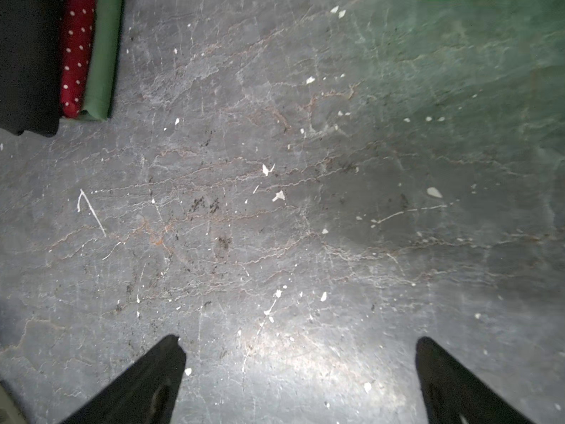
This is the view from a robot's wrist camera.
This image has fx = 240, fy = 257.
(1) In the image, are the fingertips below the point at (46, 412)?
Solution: no
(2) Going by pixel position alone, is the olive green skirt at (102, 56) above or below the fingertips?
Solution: above
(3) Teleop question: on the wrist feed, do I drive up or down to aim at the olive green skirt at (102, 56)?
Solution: up
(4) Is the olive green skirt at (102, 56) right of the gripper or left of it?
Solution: left
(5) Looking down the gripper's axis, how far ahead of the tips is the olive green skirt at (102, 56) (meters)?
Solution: 0.230
